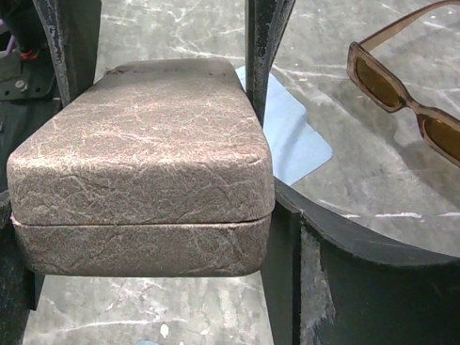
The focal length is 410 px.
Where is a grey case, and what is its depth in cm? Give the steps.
Position in the image: (140, 173)
Edge pixels: (7, 167), (271, 167)
Apparent size = 271 − 7 = 264 px
Actual size ≈ 6.1 cm
Depth = focal length × actual size ÷ apparent size = 410 × 6.1 ÷ 264 = 9.5 cm
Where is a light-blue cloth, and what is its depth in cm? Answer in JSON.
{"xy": [301, 151], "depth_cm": 34.2}
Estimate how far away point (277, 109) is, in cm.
37.1
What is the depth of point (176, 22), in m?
0.474
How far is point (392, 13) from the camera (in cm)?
40.3
